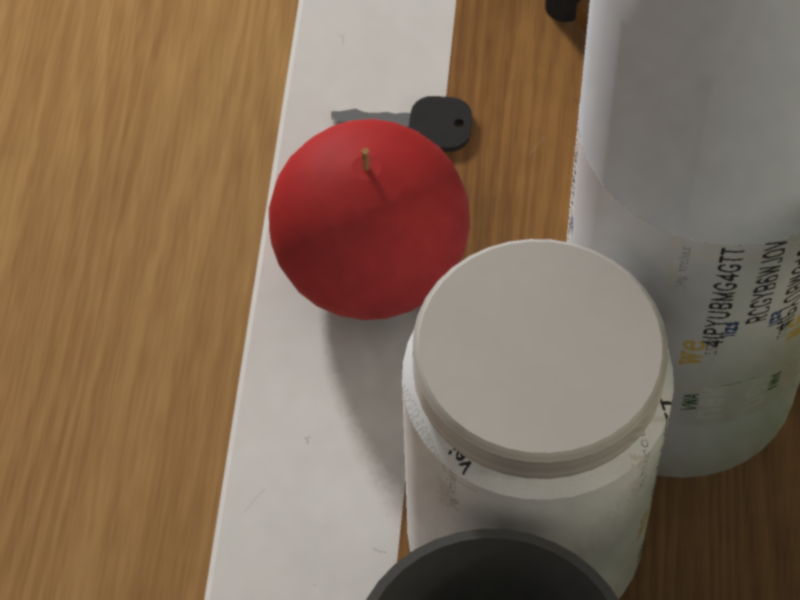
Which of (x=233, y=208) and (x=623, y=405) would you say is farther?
(x=233, y=208)

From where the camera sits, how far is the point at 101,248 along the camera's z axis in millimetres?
1544

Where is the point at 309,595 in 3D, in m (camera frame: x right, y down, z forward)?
(-0.031, 0.102, 0.710)

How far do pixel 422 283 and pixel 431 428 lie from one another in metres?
0.128

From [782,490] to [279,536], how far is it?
179 mm

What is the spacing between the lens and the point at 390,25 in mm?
837

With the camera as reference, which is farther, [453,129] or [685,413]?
[453,129]

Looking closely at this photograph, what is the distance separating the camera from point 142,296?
1.522 meters

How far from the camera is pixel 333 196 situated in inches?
28.16

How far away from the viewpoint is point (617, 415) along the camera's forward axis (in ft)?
1.934

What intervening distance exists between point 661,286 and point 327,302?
0.496 feet

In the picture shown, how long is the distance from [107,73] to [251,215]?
18.1 centimetres

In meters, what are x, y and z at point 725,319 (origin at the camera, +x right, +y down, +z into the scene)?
(0.101, 0.006, 0.634)

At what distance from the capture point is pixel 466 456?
598mm

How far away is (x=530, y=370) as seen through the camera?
1.961 ft

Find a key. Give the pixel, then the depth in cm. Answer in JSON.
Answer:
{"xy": [426, 120], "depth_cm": 80.7}

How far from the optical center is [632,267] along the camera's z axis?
0.626 metres

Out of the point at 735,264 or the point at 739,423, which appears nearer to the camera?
the point at 735,264
